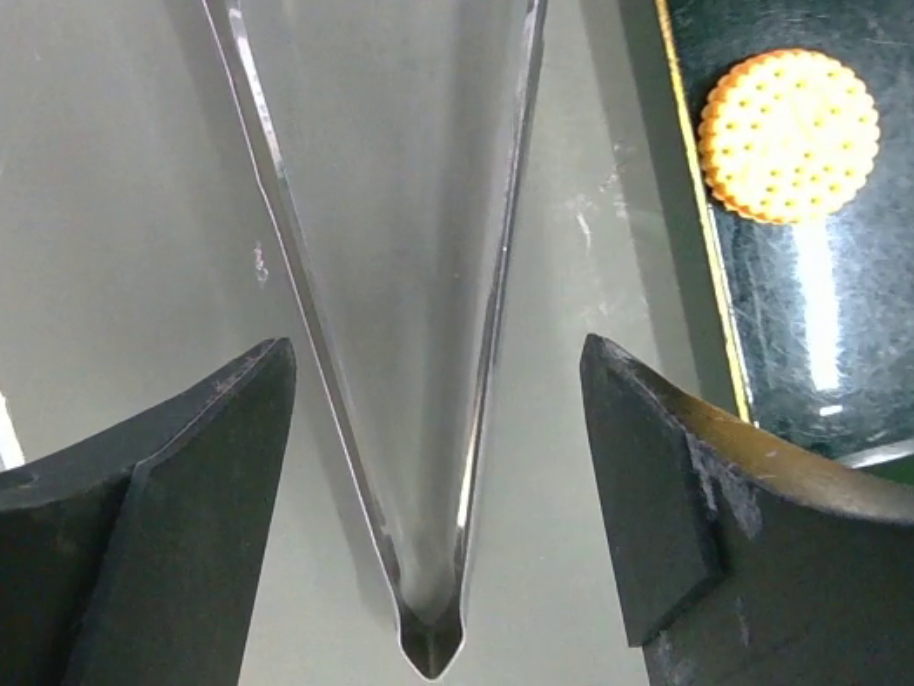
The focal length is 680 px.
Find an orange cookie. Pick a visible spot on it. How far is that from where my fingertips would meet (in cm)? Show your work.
Where the fingertips would meet: pixel (434, 357), depth ≈ 14.9 cm
Orange cookie: pixel (791, 133), depth ≈ 18.6 cm
Ahead = object depth − fingertip depth = 18.6 − 14.9 = 3.7 cm
Right of the fingertips ≈ 9.8 cm
Down from the fingertips ≈ -5.7 cm
Distance = √(ahead² + right² + down²) = √(3.7² + 9.8² + (-5.7)²) = 11.9 cm
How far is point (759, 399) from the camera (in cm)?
21.0
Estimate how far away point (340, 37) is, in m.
0.197
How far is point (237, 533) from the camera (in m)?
0.112
